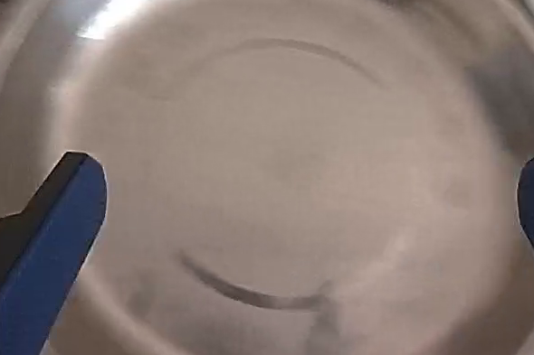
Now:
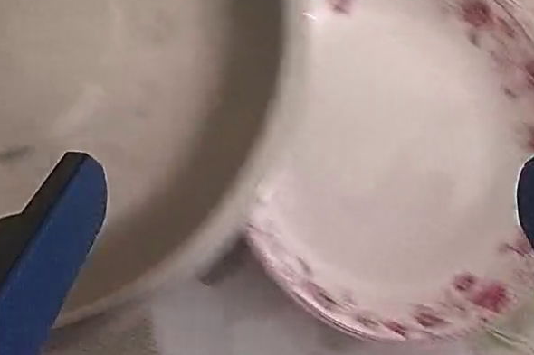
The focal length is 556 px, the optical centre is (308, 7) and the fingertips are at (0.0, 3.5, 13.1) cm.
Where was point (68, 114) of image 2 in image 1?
[371, 264]
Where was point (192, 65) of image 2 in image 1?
[486, 226]
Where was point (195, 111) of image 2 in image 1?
[489, 268]
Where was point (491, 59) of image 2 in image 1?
out of view
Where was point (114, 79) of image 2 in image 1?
[414, 234]
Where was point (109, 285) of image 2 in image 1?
out of view
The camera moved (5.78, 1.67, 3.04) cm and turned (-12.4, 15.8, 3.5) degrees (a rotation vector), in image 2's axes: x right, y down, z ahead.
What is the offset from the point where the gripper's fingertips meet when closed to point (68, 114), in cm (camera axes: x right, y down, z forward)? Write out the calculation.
Match in image 1: (371, 264)
Lens distortion: too large to triangulate
Depth by eye ≈ 18.1 cm
Right of the camera ≈ -8.5 cm
Down from the camera ≈ 3.8 cm
Offset = (right, down, depth) − fingertips = (-8.5, 3.8, 18.1) − (0.0, 3.5, 13.1) = (-8.5, 0.3, 5.0) cm
Would closing now pinch that exact spot? no
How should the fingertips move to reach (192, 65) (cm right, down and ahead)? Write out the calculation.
Match in image 1: (486, 226)
Lens distortion: too large to triangulate
Depth by eye ≈ 20.5 cm
Right of the camera = (x − centre x) × depth ÷ focal length = (192 − 308) × 20.5 ÷ 556 = -4.3 cm
Down from the camera = (y − centre y) × depth ÷ focal length = (65 − 7) × 20.5 ÷ 556 = 2.1 cm
Offset = (right, down, depth) − fingertips = (-4.3, 2.1, 20.5) − (0.0, 3.5, 13.1) = (-4.3, -1.4, 7.4) cm
Would closing now pinch that exact spot? no
